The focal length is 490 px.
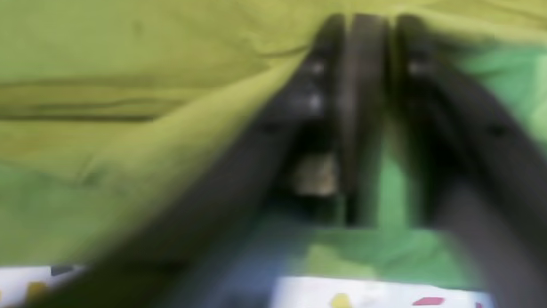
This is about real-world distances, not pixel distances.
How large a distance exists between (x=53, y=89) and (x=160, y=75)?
47 mm

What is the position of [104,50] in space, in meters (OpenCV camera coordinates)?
(-0.066, -0.042, 0.211)

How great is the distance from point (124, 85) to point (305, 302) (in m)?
0.124

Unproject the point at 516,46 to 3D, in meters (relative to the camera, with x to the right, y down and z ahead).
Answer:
(0.086, -0.038, 0.158)

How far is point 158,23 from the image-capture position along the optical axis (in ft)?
0.659

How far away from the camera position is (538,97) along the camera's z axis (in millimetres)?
162

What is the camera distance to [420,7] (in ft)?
0.545

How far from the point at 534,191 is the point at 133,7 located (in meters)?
0.176

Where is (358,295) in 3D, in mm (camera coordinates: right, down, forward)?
(40, 63, 226)

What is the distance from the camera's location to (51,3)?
21.1 centimetres

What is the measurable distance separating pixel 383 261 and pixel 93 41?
0.151 metres

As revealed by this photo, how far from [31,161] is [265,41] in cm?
11.2

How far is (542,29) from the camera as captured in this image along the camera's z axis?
15.4 cm

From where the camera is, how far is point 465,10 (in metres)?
0.161

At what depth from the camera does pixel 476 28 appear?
0.528 feet

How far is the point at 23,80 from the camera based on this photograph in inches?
8.88

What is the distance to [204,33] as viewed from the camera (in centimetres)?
19.6
